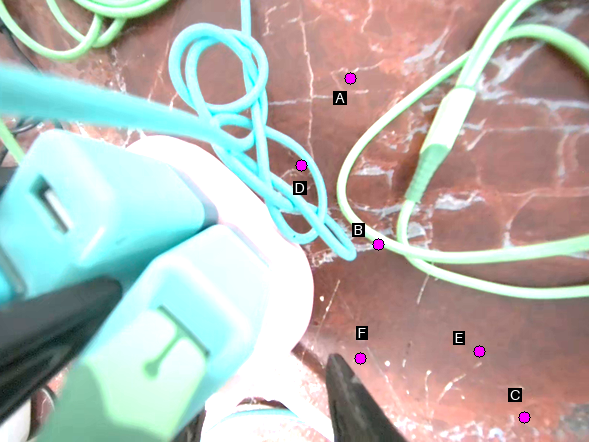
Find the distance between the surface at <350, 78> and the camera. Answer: about 115 mm
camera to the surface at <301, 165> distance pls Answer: about 118 mm
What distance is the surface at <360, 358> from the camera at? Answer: about 123 mm
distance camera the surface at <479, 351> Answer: about 120 mm
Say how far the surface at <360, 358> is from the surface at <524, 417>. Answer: about 70 mm
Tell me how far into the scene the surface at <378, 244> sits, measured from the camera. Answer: about 119 mm
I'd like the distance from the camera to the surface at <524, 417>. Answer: about 121 mm
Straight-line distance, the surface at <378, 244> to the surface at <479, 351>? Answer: about 61 mm
